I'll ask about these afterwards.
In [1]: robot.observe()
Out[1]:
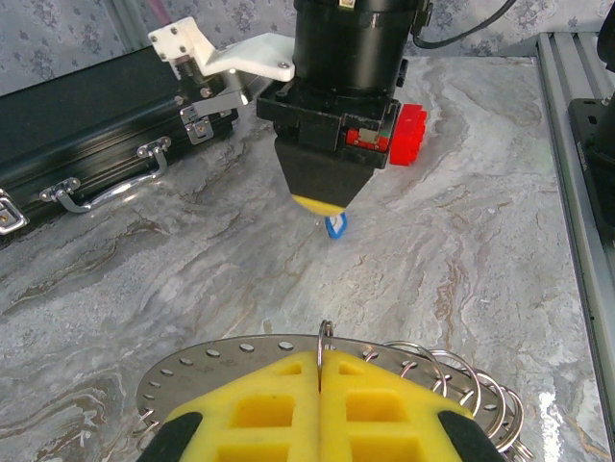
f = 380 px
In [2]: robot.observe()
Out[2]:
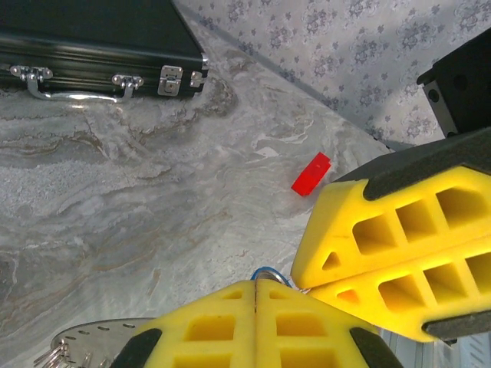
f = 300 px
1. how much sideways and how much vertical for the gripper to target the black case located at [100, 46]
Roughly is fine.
Left by 17 cm, up by 7 cm.
